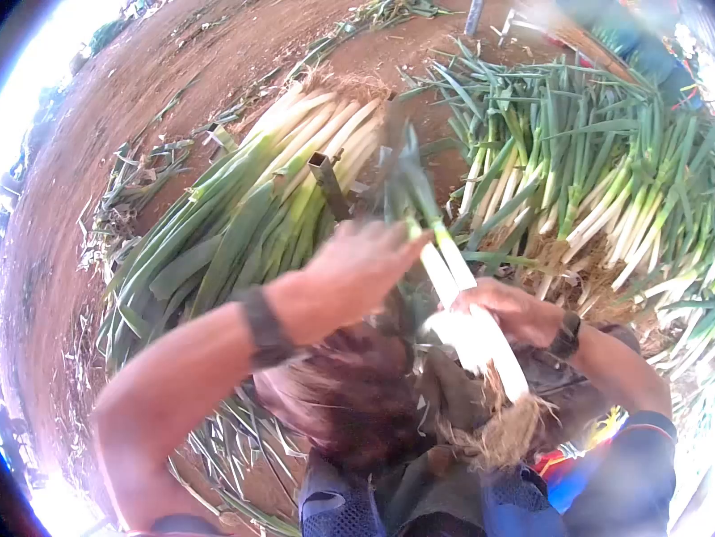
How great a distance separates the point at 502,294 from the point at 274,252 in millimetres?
359

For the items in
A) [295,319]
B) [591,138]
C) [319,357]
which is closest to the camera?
[295,319]

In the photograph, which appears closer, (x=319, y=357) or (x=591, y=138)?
(x=319, y=357)

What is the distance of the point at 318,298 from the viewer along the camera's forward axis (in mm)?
222

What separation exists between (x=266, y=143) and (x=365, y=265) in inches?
15.82

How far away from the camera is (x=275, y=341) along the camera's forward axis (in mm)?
198

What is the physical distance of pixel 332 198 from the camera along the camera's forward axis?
0.545 metres

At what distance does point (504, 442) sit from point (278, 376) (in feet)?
0.932

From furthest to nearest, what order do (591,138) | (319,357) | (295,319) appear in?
(591,138), (319,357), (295,319)

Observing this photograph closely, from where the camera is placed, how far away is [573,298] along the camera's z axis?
0.611 meters

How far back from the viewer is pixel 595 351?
0.760 feet

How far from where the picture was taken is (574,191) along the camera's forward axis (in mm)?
563

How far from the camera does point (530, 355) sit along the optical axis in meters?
0.290

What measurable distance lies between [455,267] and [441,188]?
0.571m

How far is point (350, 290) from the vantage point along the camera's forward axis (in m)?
0.243

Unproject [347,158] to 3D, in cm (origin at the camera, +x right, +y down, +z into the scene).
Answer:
(-2.5, -23.2, 54.6)

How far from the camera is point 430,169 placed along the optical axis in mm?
889

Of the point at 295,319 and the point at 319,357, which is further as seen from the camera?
the point at 319,357

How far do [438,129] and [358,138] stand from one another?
1.635ft

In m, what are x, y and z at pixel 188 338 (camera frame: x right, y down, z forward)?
(-0.124, 0.049, 0.168)

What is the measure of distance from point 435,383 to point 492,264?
423mm

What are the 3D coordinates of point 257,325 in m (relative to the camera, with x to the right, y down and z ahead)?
(-0.076, 0.042, 0.195)
